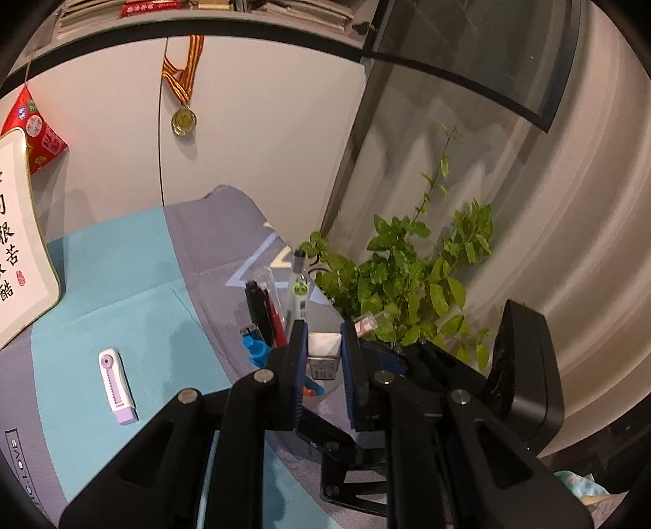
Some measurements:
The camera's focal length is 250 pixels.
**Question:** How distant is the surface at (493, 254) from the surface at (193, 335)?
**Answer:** 61.5 centimeters.

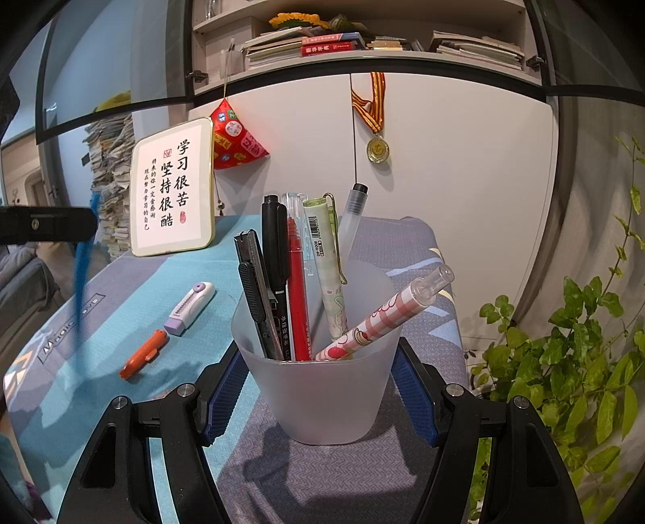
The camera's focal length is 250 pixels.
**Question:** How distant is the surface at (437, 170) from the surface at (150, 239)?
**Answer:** 62.0 centimeters.

